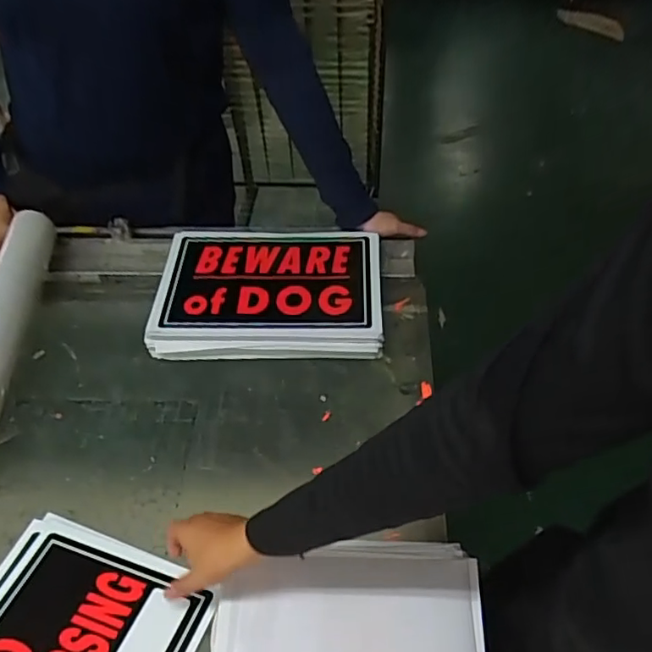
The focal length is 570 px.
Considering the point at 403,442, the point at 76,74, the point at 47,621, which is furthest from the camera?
the point at 76,74

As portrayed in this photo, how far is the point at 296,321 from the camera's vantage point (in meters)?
0.91

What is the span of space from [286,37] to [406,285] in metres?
0.43

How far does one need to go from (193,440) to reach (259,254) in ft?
1.21

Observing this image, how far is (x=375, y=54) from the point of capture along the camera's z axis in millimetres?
2049

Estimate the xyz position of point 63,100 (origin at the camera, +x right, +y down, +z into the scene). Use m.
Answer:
(-0.454, -0.367, 1.108)

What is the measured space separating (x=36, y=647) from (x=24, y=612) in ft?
0.15

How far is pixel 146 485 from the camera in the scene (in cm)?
73.6

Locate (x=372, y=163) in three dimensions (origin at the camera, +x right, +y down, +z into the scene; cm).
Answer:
(18.2, -59.0, 240.9)

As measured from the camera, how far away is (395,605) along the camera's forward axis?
547 mm

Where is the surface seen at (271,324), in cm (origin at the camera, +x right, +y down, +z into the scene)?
(-8.4, 0.9, 89.9)

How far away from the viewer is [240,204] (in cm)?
253.2

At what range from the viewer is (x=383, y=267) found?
3.426 feet

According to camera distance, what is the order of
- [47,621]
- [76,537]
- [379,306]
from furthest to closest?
[379,306], [76,537], [47,621]

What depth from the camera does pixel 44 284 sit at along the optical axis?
106.6 centimetres

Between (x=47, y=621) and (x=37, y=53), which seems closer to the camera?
(x=47, y=621)

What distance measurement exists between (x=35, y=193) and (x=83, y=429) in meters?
0.53

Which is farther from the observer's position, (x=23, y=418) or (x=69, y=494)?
(x=23, y=418)

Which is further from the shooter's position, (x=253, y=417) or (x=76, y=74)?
(x=76, y=74)

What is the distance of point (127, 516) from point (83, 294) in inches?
18.78

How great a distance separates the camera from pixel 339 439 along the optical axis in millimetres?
792

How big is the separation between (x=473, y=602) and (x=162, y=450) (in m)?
0.46

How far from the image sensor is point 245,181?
2494 millimetres
